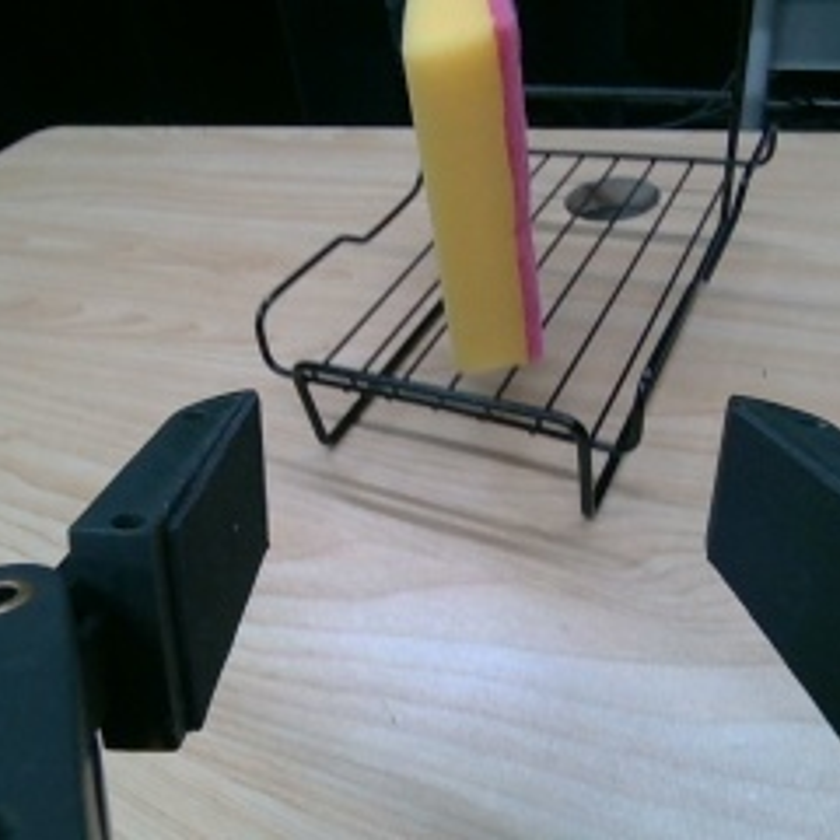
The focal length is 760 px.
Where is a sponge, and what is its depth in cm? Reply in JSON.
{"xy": [460, 40], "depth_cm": 19.3}
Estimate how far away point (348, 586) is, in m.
0.250
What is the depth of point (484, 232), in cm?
22.7
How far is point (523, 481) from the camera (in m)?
0.269
